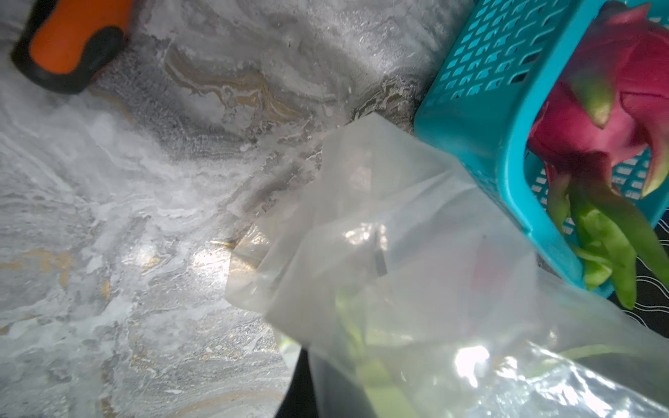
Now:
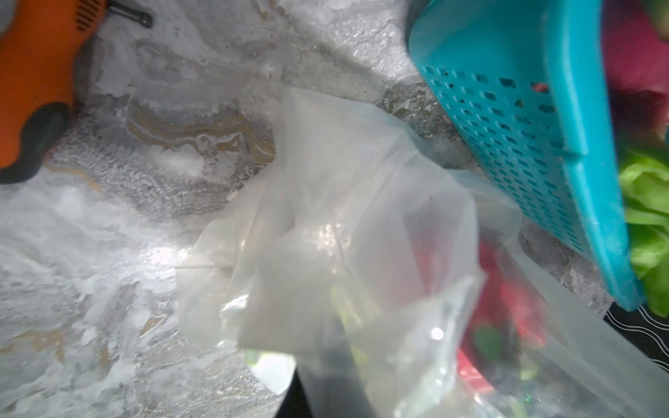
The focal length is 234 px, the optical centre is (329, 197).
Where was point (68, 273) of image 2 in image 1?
[88, 196]
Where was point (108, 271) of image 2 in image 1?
[124, 200]
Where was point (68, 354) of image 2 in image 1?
[72, 281]
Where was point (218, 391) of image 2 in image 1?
[208, 348]
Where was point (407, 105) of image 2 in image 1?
[401, 91]
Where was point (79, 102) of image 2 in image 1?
[127, 38]
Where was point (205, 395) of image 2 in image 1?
[195, 350]
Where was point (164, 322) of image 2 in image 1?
[167, 262]
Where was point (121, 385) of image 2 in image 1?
[116, 324]
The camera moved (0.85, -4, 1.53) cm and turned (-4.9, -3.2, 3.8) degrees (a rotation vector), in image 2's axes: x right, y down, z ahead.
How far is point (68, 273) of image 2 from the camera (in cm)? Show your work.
In image 1: (88, 196)
Lens distortion: small
Without the rotation = (88, 196) rotated by (4.9, 3.2, -3.8) degrees = (113, 191)
Disparity in y = 191 - 273 = -82 px
Pixels from centre = 191 - 197 = -6 px
Depth = (focal length * move down - pixels from centre * move ahead) / disparity = (234 * (-4) - (-6) * 1.53) / (-82) = (-936 - (-9.18)) / (-82) = -926.82 / (-82) = 11.3 cm
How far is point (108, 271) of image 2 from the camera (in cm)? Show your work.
In image 1: (124, 200)
Lens distortion: small
Without the rotation = (124, 200) rotated by (4.9, 3.2, -3.8) degrees = (146, 193)
Disparity in y = 193 - 271 = -78 px
Pixels from centre = 193 - 197 = -4 px
Depth = (focal length * move down - pixels from centre * move ahead) / disparity = (234 * (-4) - (-4) * 1.53) / (-78) = (-936 - (-6.12)) / (-78) = -929.88 / (-78) = 11.9 cm
